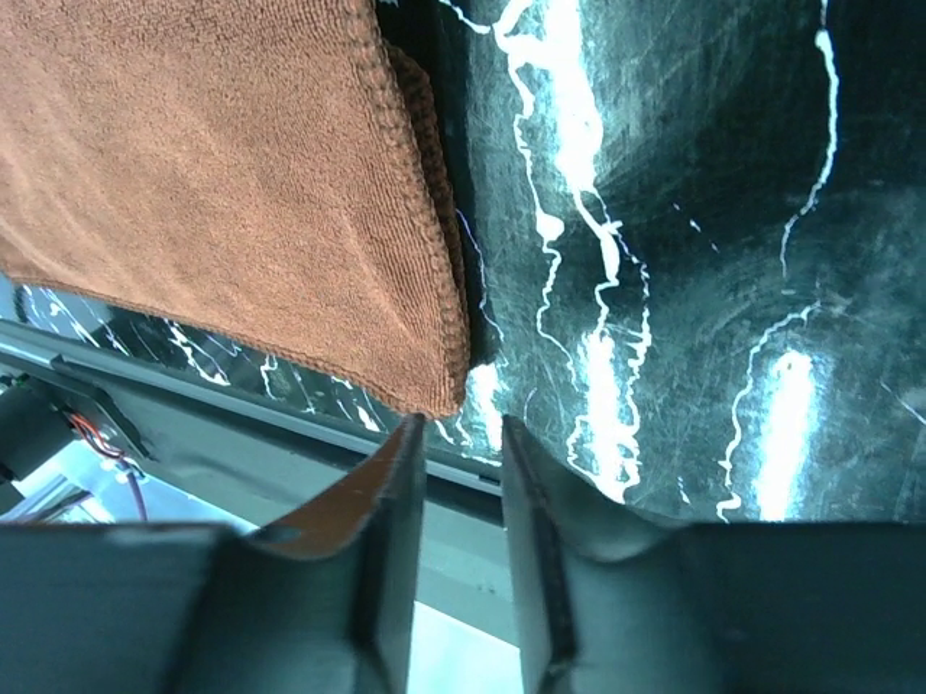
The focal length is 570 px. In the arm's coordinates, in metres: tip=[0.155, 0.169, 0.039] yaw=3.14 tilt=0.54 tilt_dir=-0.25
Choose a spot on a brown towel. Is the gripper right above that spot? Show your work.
Brown towel: pixel (217, 166)
Where the gripper would land: (516, 356)
Offset right in the image ~ -0.095 m
Offset up in the image ~ 0.044 m
Image right, in the arm's axes = (cos(yaw), sin(yaw)) = (cos(3.14), sin(3.14)) = (-1.000, 0.002)
Image up, in the arm's axes = (-sin(yaw), cos(yaw)) = (-0.002, -1.000)
Move = offset right * image right + offset up * image up = -0.095 * (-1.000, 0.002) + 0.044 * (-0.002, -1.000) = (0.095, -0.044) m
Target = tip + move = (0.155, 0.169) + (0.095, -0.044) = (0.250, 0.125) m
Distance to move = sqrt(0.095**2 + (-0.044)**2) = 0.105 m
Lined up (within 0.02 m)? 0.105 >= 0.02, so no
